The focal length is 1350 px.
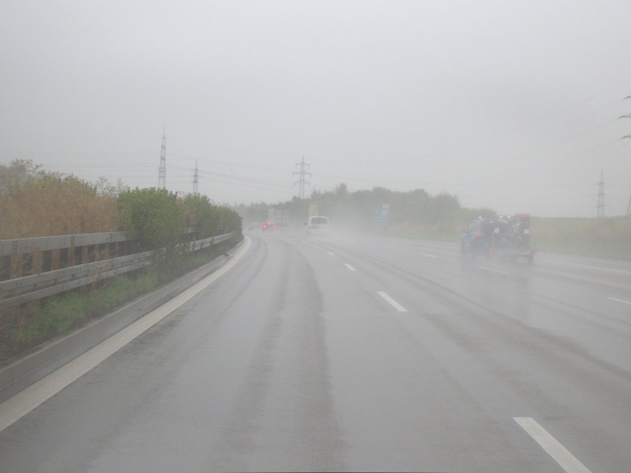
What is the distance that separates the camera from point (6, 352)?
44.8 feet

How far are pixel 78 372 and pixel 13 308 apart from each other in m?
1.12

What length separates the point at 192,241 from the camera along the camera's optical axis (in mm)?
34504

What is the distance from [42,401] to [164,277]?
49.8 ft

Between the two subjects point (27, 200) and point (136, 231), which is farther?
point (136, 231)

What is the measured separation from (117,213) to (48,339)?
13.2 m

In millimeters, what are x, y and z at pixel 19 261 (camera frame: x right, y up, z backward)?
(-3286, -277, -15010)

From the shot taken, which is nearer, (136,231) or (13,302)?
(13,302)

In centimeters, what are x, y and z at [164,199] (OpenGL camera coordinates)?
(-329, 80, -2943)

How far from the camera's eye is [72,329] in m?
15.8

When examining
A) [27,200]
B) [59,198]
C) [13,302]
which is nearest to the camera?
[13,302]

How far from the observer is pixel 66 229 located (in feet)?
69.1

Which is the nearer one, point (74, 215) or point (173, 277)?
point (74, 215)

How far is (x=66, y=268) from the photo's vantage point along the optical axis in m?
20.8

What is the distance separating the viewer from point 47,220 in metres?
21.0

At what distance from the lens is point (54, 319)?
1588 centimetres

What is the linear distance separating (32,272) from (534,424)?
8.67 meters

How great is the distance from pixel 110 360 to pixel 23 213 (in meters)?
3.85

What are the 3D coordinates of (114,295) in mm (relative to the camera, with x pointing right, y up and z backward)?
(-2888, -849, -19507)

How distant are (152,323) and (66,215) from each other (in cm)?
297

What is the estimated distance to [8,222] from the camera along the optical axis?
15.4 metres

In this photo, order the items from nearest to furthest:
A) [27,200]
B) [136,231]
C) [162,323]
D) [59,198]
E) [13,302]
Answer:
[13,302] < [162,323] < [27,200] < [59,198] < [136,231]

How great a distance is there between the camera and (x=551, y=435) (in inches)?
377
